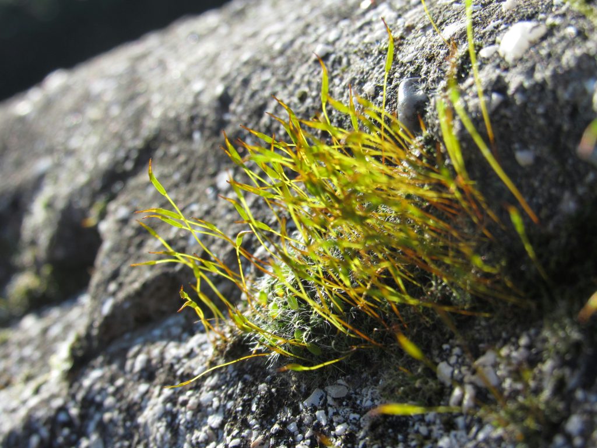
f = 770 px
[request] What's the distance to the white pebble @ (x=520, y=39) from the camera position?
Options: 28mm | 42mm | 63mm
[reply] 63mm
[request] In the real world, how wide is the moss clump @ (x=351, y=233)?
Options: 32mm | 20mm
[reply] 32mm
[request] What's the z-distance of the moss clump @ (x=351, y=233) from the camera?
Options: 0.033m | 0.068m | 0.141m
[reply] 0.068m
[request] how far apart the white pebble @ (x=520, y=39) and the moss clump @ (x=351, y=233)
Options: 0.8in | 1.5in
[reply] 0.8in
